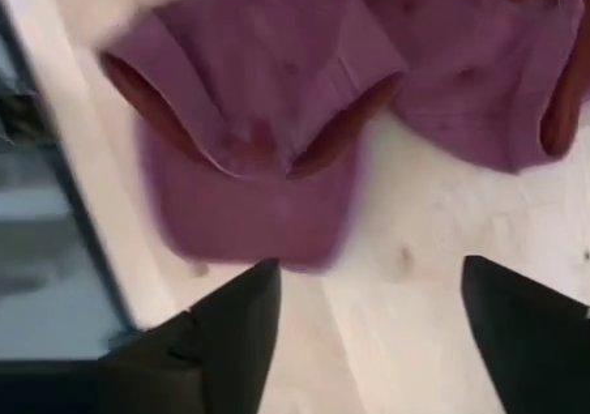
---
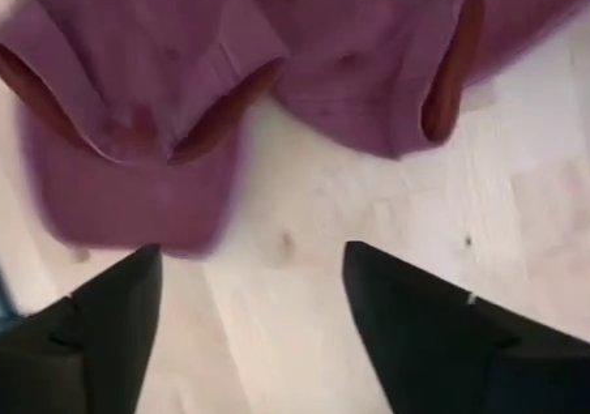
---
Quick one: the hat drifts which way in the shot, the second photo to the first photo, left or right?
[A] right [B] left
[A] right
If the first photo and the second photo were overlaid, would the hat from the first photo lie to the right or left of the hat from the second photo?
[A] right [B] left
[A] right
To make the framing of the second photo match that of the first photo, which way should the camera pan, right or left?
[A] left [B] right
[A] left
